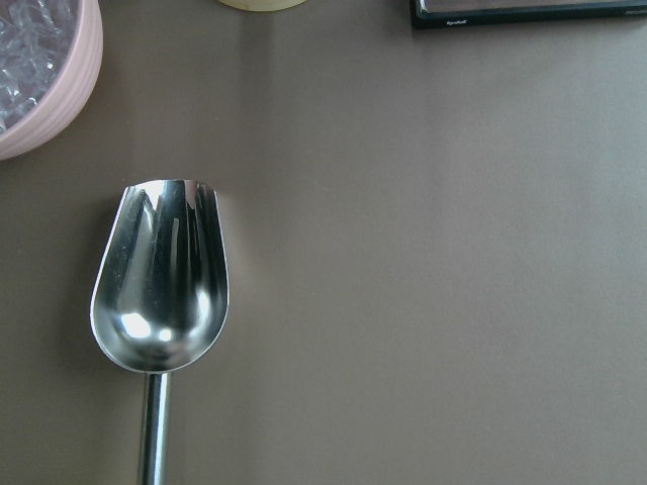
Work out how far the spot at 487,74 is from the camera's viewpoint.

38.7 centimetres

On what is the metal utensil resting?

It is resting on a plain, flat grey-brown surface.

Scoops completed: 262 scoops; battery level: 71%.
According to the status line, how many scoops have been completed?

262 scoops

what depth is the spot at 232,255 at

37.7 centimetres

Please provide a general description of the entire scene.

A shiny metal scoop with a long handle lies on the left side of a plain grey-brown surface. A pink container holding clear, glassy pieces is partly visible in the upper left corner. Part of a pale yellowish object and a black-edged object appear along the top edge, while the rest of the surface is empty.

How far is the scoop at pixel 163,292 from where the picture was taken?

35.3 centimetres

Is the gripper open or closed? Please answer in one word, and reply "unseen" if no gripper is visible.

Unseen

